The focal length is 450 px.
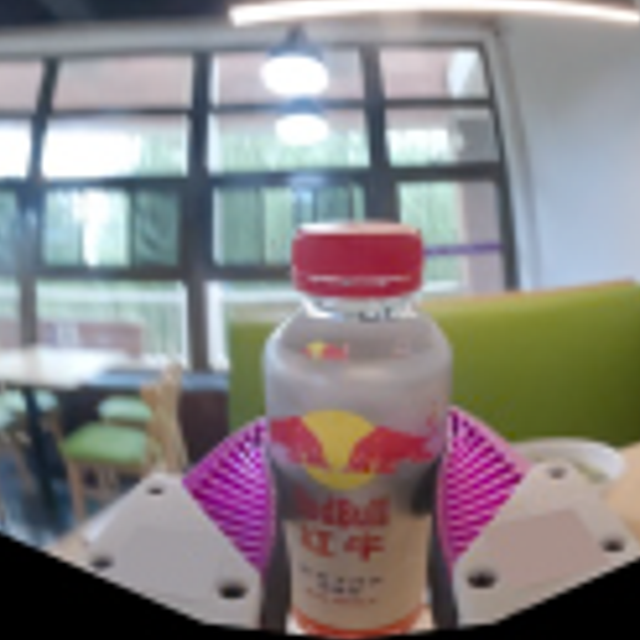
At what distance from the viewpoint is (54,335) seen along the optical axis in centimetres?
294.6

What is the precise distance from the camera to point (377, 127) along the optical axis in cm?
316.7

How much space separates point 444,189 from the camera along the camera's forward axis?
3.193 m

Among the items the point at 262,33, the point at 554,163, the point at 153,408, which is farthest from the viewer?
the point at 262,33

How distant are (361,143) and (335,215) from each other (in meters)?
0.601

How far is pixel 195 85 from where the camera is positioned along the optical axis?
119.78 inches

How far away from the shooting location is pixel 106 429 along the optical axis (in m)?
2.036

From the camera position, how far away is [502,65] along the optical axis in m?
2.934

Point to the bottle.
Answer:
(361, 429)

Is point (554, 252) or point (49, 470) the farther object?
point (554, 252)

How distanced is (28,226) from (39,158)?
0.528m

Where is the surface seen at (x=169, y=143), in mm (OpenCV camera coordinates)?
(-1140, -1254, 3046)

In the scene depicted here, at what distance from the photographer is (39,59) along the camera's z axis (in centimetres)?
273.8

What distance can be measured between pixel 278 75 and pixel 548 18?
1746 millimetres

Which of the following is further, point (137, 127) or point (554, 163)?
point (137, 127)

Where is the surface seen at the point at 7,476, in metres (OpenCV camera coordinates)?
(-1.800, 1.023, 2.028)

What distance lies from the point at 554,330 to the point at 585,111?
4.981 ft

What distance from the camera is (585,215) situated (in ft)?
7.121
